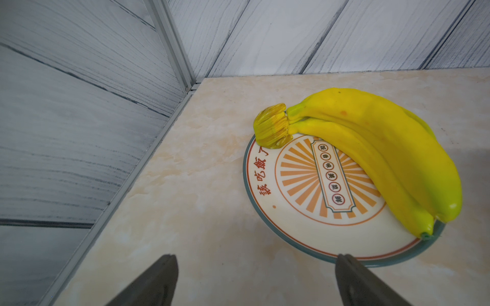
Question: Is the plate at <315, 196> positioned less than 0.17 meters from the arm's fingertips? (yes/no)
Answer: Yes.

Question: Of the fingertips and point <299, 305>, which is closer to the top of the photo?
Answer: The fingertips.

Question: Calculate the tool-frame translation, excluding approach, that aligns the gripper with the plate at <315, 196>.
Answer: Right: 0.070 meters, then down: 0.026 meters.

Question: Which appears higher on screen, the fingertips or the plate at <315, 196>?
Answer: The plate at <315, 196>.

